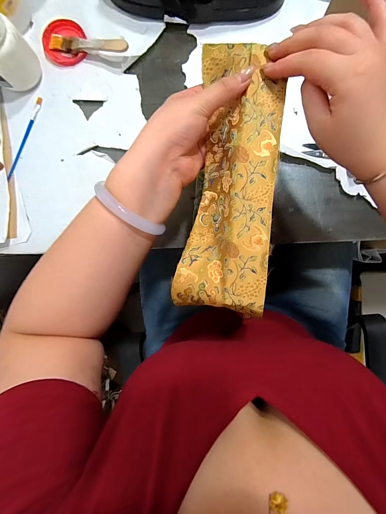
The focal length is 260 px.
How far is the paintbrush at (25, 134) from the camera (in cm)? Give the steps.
Opposite edges: (41, 98), (8, 181)
Real size parallel to the image plane ~ 14.7 cm
Size in the image = sqrt((41 - 8)**2 + (181 - 98)**2) = 89 px
Distance from the camera = focal length * real size / size in the image = 260 * 14.7 / 89 = 42.9 cm
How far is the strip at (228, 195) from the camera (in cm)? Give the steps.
Opposite edges: (250, 42), (216, 307)
Real size parallel to the image plane ~ 28.7 cm
Size in the image = sqrt((250 - 216)**2 + (307 - 42)**2) = 267 px
Distance from the camera = focal length * real size / size in the image = 260 * 28.7 / 267 = 27.9 cm
